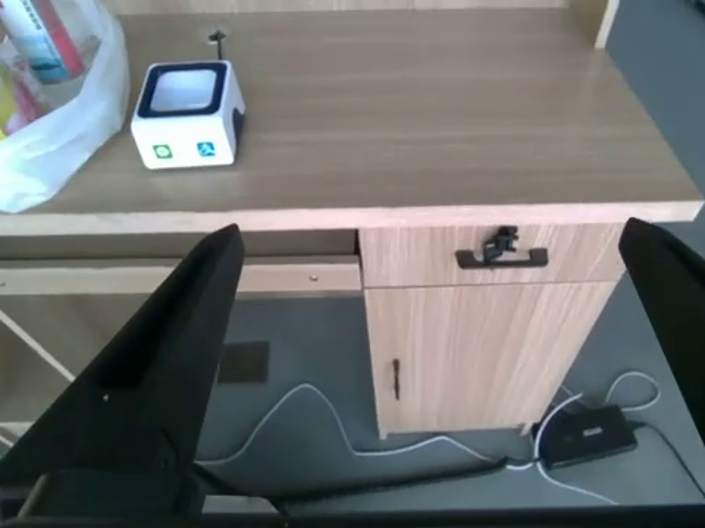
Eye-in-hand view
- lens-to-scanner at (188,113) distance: 50 cm.
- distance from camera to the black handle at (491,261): 53 cm.
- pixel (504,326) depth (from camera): 66 cm.
